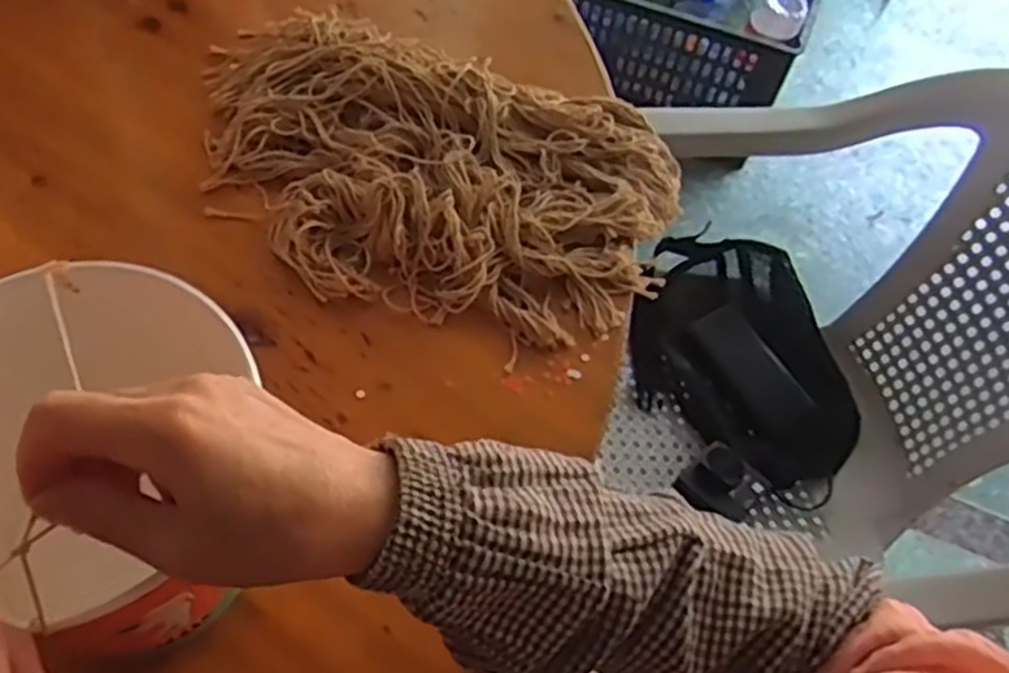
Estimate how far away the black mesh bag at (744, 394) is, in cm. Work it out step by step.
Endpoints: (671, 236), (796, 509)
Real size ≈ 34.2 cm
Size in pixels = sqrt((796 - 671)^2 + (509 - 236)^2) = 300 px
Focal length ≈ 830 px
Depth = focal length * real size / size in pixels = 830 * 34.2 / 300 = 94.6 cm
